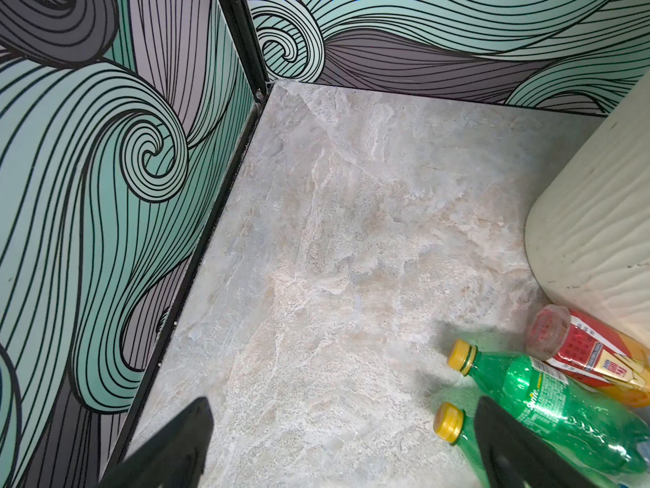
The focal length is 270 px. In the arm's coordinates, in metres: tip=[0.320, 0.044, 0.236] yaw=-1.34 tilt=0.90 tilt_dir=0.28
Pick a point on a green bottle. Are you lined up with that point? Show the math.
Green bottle: at (577, 419)
Spot straight below the gripper: (353, 394)
Offset right in the image ≈ 0.195 m
Offset up in the image ≈ -0.018 m
Image right, in the arm's axes = (cos(yaw), sin(yaw)) = (cos(-1.34), sin(-1.34)) = (0.229, -0.973)
Image up, in the arm's axes = (-sin(yaw), cos(yaw)) = (0.973, 0.229)
Move = offset right × image right + offset up × image up = 0.195 × (0.229, -0.973) + (-0.018) × (0.973, 0.229) = (0.027, -0.194) m
Target = tip + move = (0.320, 0.044) + (0.027, -0.194) = (0.347, -0.150) m
Length of the move = √(0.027² + (-0.194)²) = 0.196 m
Lined up (within 0.02 m)? 0.196 ≥ 0.02, so no
